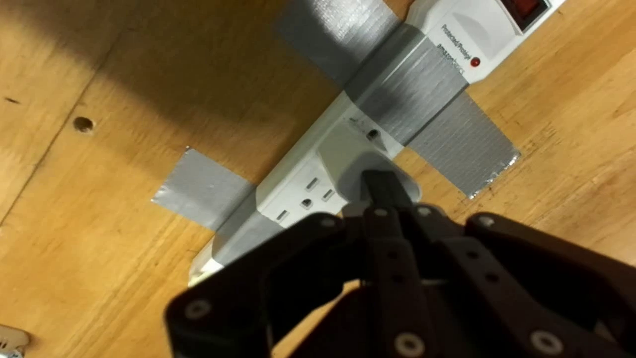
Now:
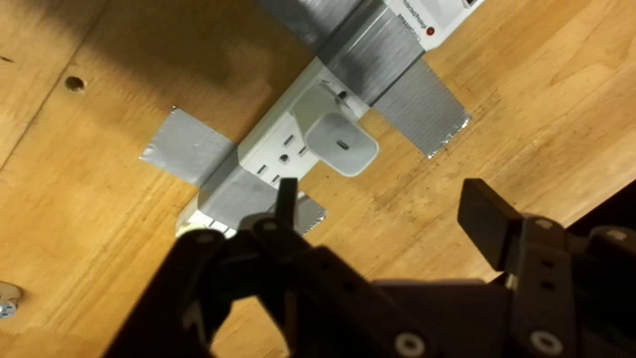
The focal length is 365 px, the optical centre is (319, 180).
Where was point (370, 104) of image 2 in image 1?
[405, 144]
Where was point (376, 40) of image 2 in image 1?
[412, 72]
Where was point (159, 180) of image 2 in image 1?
[172, 224]
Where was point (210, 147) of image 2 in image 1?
[226, 189]
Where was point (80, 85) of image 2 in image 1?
[89, 126]
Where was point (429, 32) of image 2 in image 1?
[474, 63]
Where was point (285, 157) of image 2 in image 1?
[308, 201]
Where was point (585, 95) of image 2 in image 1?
out of view
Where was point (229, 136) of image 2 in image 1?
[247, 177]
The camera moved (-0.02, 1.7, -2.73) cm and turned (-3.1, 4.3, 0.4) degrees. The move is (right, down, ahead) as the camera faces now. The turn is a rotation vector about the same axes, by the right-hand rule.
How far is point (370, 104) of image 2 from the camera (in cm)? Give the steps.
Same point in image 1: (405, 144)
Lens distortion: small
Without the rotation = (405, 144) rotated by (3.1, -4.3, -0.4) degrees = (377, 124)
Disparity in y = 124 - 104 = 20 px
Pixels from centre = 124 - 180 = -56 px
Depth = (focal length * move down - pixels from centre * move ahead) / disparity = (365 * 1.7 - (-56) * (-2.73)) / 20 = (620.5 - 152.88) / 20 = 467.62 / 20 = 23.4 cm
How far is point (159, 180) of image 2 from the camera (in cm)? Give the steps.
Same point in image 1: (172, 224)
Lens distortion: small
Without the rotation = (172, 224) rotated by (3.1, -4.3, -0.4) degrees = (140, 206)
Disparity in y = 206 - 180 = 26 px
Pixels from centre = 206 - 180 = 26 px
Depth = (focal length * move down - pixels from centre * move ahead) / disparity = (365 * 1.7 - 26 * (-2.73)) / 26 = (620.5 - (-70.98)) / 26 = 691.48 / 26 = 26.6 cm
